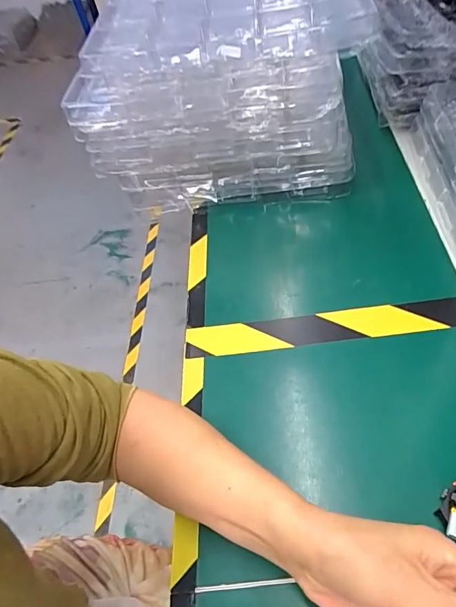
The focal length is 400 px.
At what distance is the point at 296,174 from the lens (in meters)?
0.538

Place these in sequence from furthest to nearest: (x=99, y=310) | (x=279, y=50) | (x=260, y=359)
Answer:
(x=99, y=310)
(x=279, y=50)
(x=260, y=359)

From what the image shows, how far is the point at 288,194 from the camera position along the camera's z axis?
1.825 feet

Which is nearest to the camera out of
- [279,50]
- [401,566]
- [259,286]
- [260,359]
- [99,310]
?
[401,566]

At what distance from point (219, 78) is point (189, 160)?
9.1 cm

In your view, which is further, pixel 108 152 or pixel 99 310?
pixel 99 310

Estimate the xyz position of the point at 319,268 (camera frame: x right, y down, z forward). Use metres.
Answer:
(0.141, -0.048, 0.608)

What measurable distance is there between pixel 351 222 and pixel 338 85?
16.5 centimetres

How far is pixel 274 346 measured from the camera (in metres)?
0.400

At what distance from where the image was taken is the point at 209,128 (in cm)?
50.5

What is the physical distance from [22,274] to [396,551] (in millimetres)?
1953

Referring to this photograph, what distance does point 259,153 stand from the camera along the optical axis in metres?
0.527

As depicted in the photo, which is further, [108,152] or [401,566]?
[108,152]

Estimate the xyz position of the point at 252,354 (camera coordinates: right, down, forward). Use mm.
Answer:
(26, 54, 399)

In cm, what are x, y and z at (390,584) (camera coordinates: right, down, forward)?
(7.9, 13.8, 16.6)

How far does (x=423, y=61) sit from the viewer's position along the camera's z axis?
1.860 feet

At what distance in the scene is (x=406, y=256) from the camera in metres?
0.565

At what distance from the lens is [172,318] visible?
5.047 ft

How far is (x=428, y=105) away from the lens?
1.950 ft

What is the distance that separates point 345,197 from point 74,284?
139.0 cm

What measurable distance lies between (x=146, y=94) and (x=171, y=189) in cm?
10.6

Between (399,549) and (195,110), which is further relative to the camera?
(195,110)

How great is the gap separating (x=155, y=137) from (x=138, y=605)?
0.503 metres
